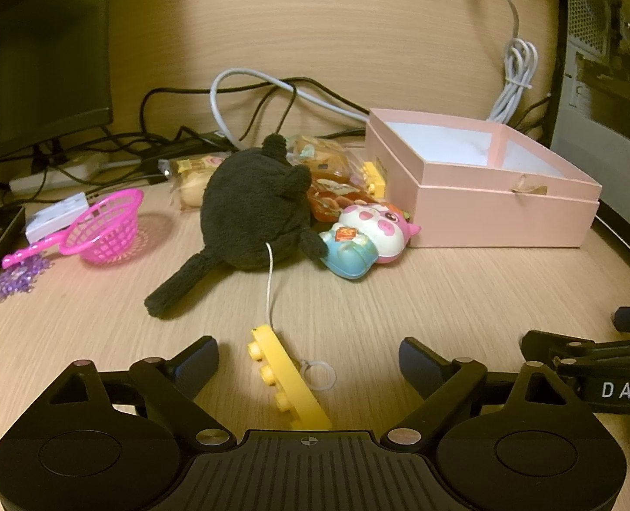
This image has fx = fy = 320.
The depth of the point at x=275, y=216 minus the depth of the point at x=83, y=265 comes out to -0.03m.
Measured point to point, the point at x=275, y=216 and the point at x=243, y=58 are 0.29m apart.
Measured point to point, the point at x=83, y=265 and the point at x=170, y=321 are 0.11m apart.
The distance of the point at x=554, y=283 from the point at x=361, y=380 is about 0.18m.
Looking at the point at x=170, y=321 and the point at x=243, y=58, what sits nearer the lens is the point at x=170, y=321.
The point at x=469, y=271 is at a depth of 0.22m.
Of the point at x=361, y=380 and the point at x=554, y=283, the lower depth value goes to the point at x=361, y=380.
